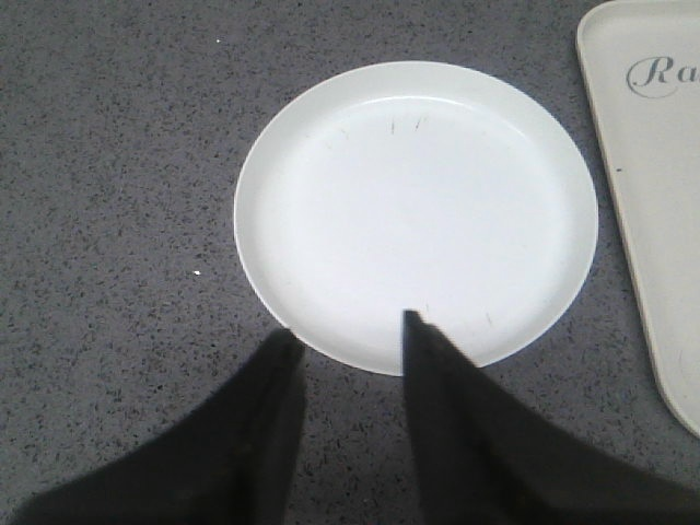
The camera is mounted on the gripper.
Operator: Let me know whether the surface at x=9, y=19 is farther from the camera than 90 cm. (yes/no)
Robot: no
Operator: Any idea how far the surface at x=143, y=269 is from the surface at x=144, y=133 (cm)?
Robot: 9.3 cm
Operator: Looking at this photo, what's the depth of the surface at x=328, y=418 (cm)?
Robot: 24.8 cm
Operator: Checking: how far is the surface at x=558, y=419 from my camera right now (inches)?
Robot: 9.5 in
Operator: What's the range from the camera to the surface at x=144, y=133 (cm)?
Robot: 33.2 cm
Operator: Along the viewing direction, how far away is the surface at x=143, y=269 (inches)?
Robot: 11.4 in
